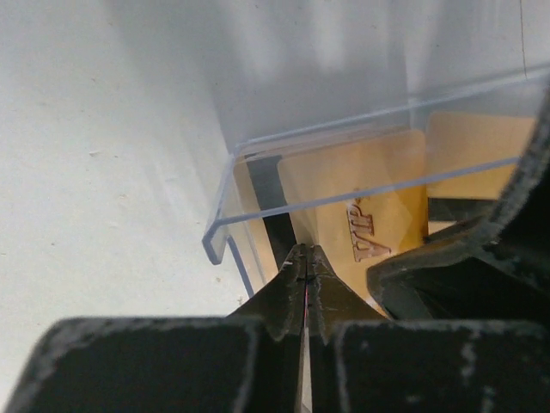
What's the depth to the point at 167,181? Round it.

16 cm, roughly.

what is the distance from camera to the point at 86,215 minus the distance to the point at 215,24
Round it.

4 cm more distance.

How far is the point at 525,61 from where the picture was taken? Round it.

Roughly 13 cm.

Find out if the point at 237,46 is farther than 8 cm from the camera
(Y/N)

Y

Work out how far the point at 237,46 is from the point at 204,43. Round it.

Estimated: 1 cm.

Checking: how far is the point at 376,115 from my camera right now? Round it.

About 14 cm from the camera.

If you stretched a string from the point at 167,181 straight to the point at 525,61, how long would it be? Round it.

Looks like 15 cm.

